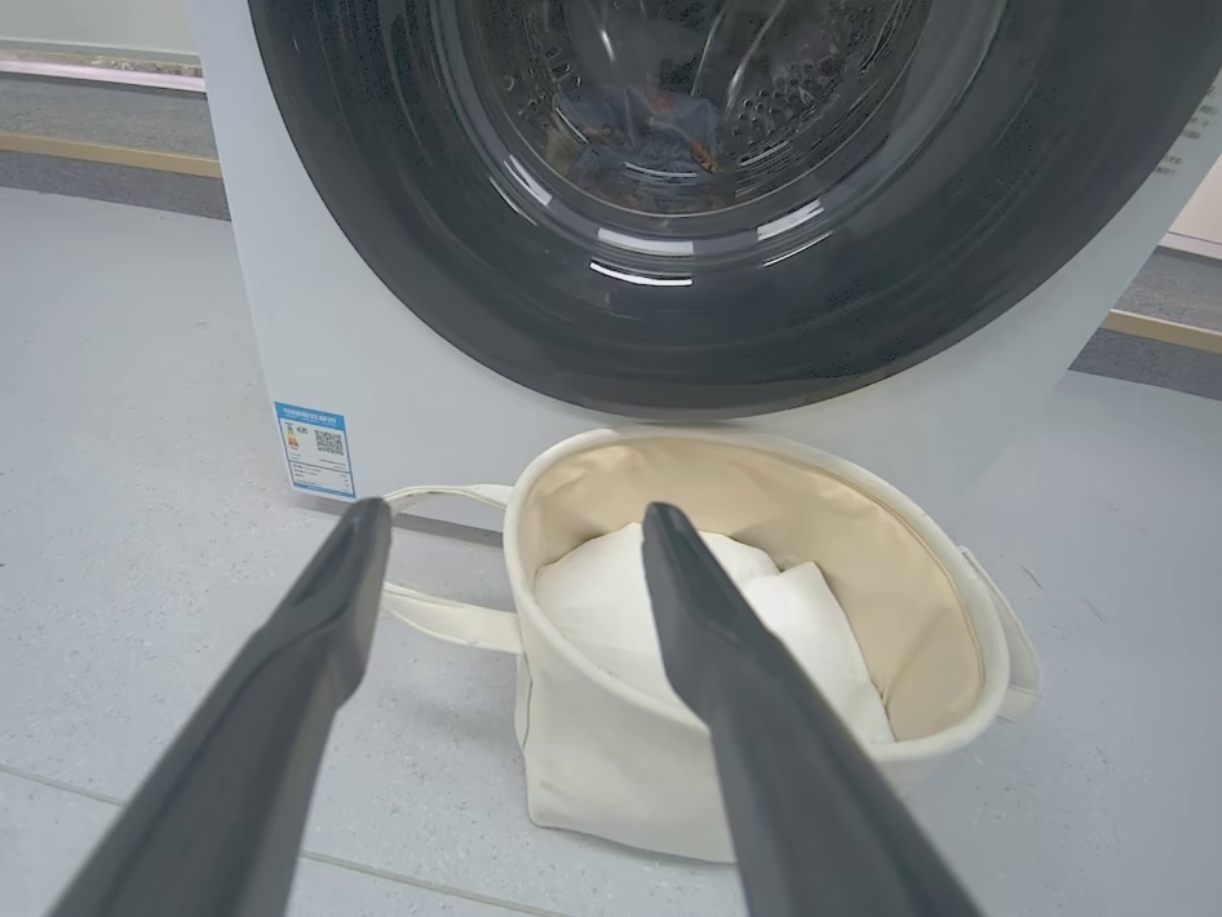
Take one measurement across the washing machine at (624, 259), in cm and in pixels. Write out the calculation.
Real size ≈ 60.2 cm
Edges: (240, 259), (1143, 259)
Size in pixels = 1143 - 240 = 903 px
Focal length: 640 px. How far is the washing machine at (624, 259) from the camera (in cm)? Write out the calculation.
Depth = focal length · real size / size in pixels = 640 · 60.2 / 903 = 42.7 cm
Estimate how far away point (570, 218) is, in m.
0.429
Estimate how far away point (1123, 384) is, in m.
1.055
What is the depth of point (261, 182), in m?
0.434
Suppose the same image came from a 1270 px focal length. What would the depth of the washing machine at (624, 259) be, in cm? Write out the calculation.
Depth = focal length · real size / size in pixels = 1270 · 60.2 / 903 = 84.7 cm
